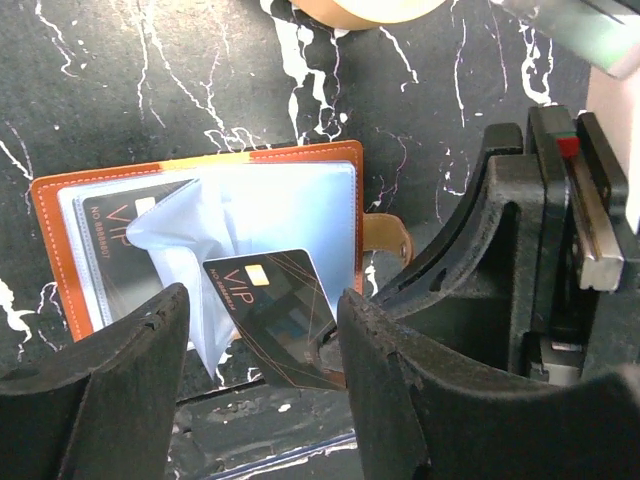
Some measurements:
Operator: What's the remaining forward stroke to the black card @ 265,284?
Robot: 2.7 cm in the pointing direction.
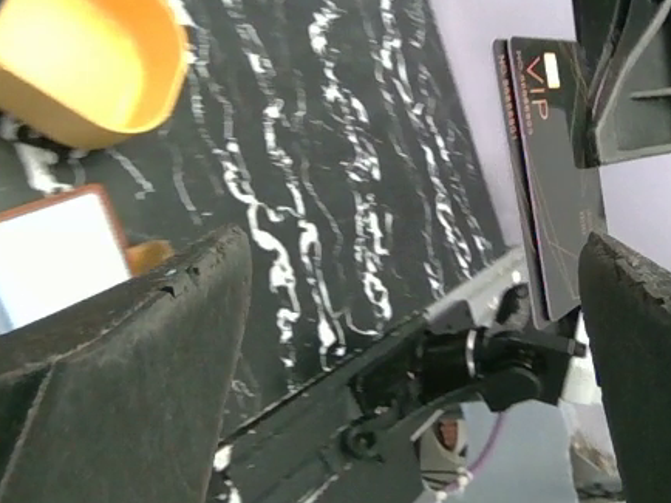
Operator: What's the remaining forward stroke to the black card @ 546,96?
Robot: 6.9 cm in the pointing direction.
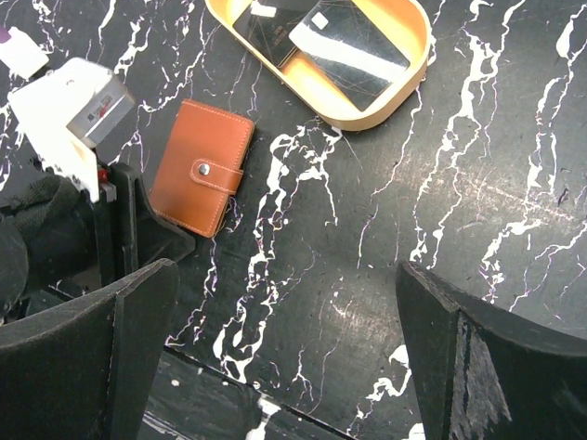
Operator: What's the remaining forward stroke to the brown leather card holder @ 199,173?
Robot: 16.9 cm in the pointing direction.
